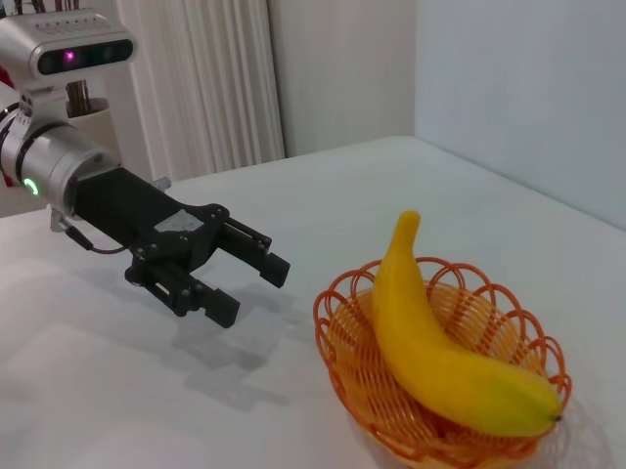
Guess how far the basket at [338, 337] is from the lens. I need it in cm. Looks like 38.5 cm.
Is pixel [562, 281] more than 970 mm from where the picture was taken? nope
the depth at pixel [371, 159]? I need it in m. 0.764 m, roughly.
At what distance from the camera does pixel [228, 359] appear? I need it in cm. It's roughly 41.1 cm from the lens.
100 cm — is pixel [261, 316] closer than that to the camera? yep
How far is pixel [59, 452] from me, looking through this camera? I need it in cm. That's 34.6 cm.
